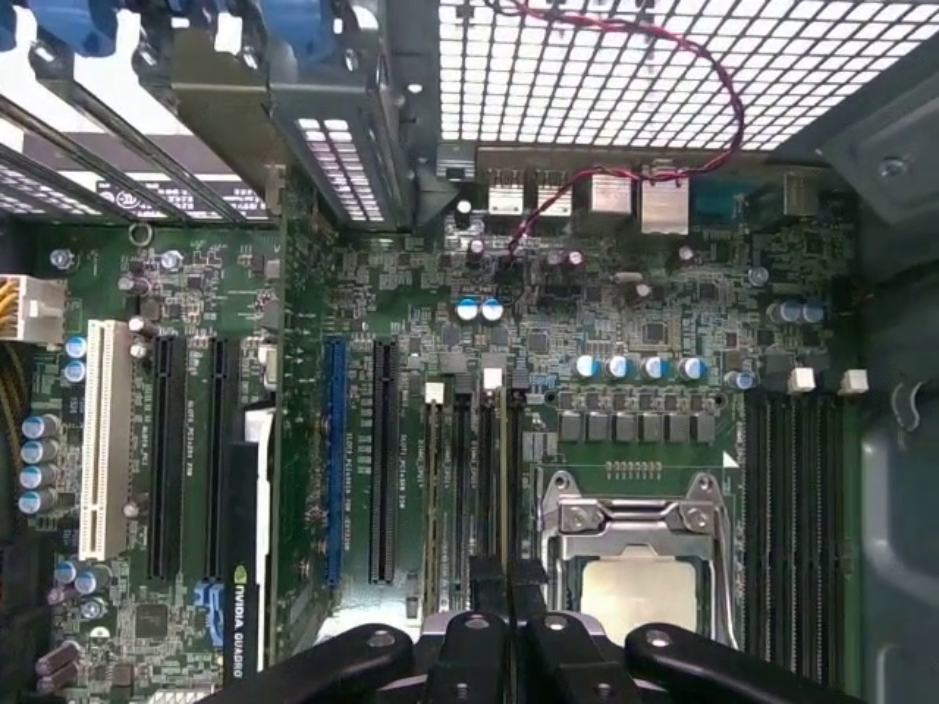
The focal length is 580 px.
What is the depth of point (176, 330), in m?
0.22
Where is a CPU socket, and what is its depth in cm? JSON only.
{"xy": [634, 577], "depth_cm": 21.6}
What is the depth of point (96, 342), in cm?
20.6
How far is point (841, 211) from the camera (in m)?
0.23
